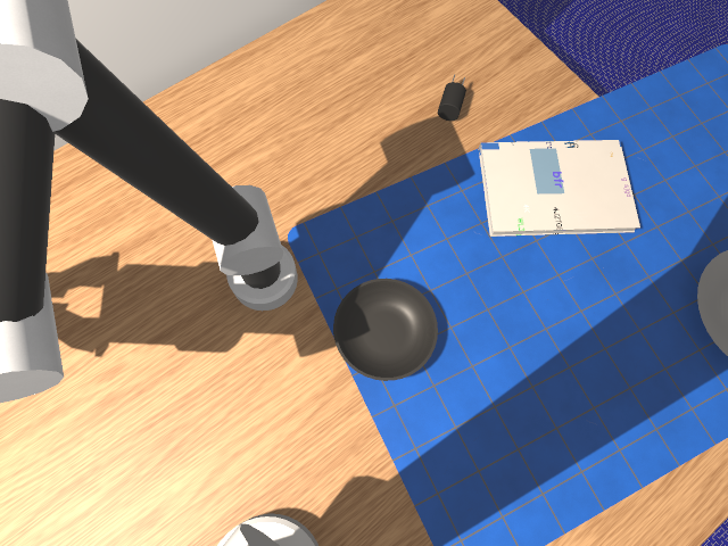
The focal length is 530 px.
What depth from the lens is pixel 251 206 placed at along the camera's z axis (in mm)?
442

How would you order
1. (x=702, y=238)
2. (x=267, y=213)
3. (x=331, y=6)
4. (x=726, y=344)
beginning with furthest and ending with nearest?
(x=331, y=6) > (x=702, y=238) > (x=726, y=344) > (x=267, y=213)

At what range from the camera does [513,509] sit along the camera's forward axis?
20.34 inches

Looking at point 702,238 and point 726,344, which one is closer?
point 726,344

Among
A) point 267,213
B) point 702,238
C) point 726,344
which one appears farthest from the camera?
point 702,238

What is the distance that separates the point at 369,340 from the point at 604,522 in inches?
11.38

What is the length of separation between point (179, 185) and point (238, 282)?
0.227 m

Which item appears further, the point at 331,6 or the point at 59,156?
the point at 331,6

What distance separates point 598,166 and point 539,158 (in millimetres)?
71

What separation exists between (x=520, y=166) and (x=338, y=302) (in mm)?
268

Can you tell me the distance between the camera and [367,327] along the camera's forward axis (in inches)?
22.32

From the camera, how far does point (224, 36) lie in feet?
2.170

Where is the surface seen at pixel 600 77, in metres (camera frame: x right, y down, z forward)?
(0.713, -0.590, 1.608)

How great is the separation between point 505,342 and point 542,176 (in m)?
0.203

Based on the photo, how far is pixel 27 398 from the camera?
53.6cm

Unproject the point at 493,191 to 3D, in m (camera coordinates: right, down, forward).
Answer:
(0.149, -0.094, 0.615)

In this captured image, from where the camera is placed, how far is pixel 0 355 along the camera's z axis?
245 mm

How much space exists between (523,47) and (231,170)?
41.6cm

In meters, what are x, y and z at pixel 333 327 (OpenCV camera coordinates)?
(-0.031, 0.055, 0.545)

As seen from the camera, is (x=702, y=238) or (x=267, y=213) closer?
(x=267, y=213)

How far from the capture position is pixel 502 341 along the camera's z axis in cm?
57.1

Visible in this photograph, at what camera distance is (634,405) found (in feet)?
1.816

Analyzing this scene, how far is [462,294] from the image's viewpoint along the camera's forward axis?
0.587 m
